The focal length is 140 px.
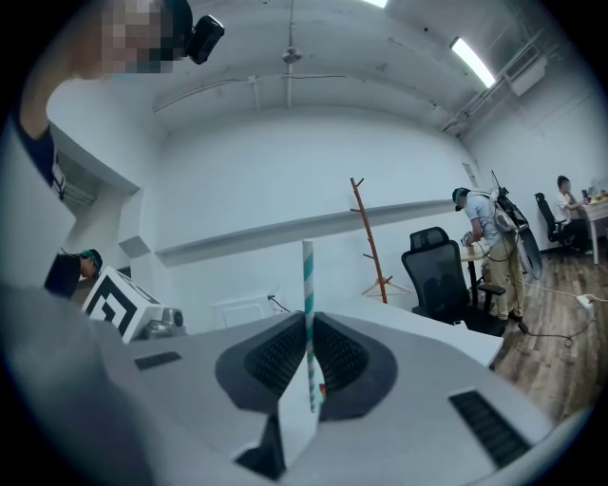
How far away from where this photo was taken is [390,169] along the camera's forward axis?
1380 mm

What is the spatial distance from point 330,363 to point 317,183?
1.30m

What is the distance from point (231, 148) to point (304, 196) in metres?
0.94

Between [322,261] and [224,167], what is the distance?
4.189 feet

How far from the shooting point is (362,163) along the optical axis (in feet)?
4.40

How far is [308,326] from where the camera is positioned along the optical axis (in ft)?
0.33

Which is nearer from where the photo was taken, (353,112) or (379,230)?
(379,230)

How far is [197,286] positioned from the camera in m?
1.07

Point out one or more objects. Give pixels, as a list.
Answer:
- teal-and-white striped straw (308, 286)

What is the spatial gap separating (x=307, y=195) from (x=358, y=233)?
605 mm

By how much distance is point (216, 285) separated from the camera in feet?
3.60

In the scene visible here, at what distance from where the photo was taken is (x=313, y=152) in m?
1.29

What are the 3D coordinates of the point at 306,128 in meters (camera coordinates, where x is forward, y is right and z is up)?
(1.352, -0.026, 1.252)

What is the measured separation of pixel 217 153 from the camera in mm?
1179

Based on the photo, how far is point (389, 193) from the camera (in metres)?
1.31

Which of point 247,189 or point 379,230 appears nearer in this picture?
point 247,189

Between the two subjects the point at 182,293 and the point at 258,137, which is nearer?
the point at 182,293

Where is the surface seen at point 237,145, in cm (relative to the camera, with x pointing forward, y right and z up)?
(121.9, -73.4, 97.9)
